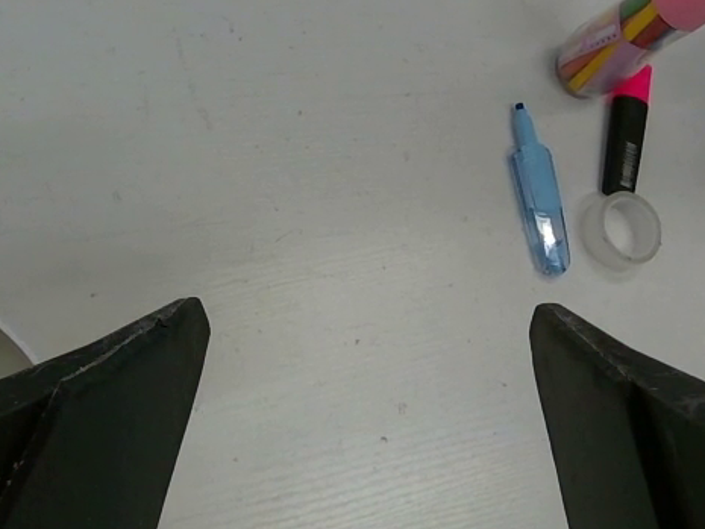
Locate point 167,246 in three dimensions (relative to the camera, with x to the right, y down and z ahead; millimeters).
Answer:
(-97, -10, 319)

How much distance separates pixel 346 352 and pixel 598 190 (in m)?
0.212

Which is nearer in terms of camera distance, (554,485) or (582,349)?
(582,349)

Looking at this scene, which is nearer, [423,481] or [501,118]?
[423,481]

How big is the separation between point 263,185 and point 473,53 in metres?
0.174

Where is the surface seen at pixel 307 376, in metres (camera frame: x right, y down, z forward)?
(-0.024, 0.061, 0.326)

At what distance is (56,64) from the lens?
32.0 cm

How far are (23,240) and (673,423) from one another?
306 mm

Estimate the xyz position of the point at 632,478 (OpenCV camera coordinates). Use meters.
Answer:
(0.042, 0.032, 0.086)

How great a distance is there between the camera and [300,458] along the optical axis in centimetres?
31.7

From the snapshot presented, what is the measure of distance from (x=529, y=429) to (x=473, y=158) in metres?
0.172

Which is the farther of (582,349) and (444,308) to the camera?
(444,308)

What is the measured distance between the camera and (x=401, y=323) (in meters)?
0.346

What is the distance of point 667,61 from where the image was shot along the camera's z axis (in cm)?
44.3

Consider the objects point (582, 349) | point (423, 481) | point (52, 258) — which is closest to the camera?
point (582, 349)

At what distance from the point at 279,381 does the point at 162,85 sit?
6.89 inches

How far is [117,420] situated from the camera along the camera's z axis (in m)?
0.108

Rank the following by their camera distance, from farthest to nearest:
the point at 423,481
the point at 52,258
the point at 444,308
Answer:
the point at 444,308 → the point at 423,481 → the point at 52,258

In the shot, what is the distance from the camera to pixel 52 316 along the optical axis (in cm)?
29.8

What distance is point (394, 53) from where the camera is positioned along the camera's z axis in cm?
37.7

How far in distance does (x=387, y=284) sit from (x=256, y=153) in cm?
10.6

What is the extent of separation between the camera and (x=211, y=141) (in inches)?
13.18

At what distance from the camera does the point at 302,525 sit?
31.1 centimetres
